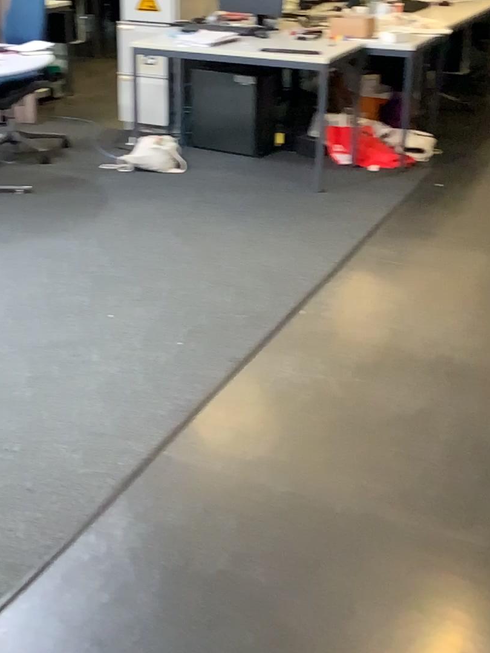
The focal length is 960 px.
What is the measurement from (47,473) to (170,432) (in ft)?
1.33

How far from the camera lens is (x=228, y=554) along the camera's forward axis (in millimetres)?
2473

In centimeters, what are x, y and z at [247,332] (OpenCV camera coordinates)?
(1, 2, 359)

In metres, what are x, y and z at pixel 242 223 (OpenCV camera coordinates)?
(-0.01, -0.50, 4.65)

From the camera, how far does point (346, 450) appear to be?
9.56 ft

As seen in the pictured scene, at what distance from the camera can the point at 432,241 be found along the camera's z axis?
4.46 meters

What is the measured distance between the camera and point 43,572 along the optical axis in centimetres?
237

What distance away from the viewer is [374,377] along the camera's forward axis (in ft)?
10.9

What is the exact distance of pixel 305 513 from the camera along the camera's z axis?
104 inches

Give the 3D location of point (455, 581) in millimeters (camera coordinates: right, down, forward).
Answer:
(499, 601, 2402)

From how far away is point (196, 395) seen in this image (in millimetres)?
3169

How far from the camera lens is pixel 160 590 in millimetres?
2340

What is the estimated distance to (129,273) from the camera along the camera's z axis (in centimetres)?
408
